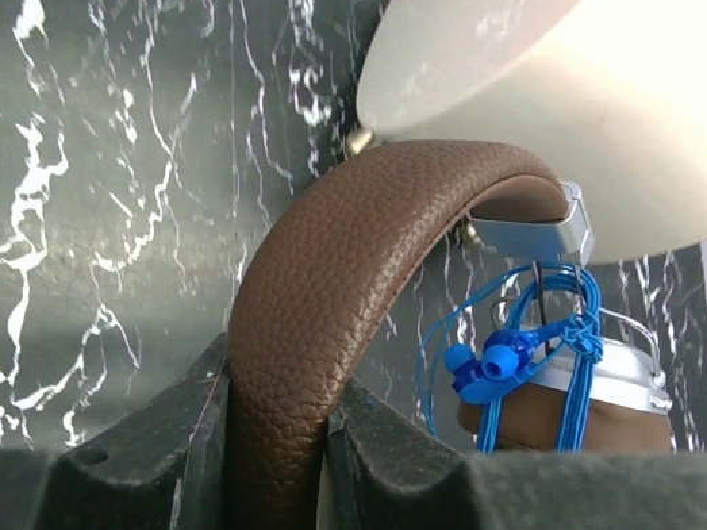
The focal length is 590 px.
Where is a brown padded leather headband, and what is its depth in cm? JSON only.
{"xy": [350, 241], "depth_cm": 10.4}
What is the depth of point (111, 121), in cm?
34.7
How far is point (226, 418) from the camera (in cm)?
10.2
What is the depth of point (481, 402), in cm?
22.2
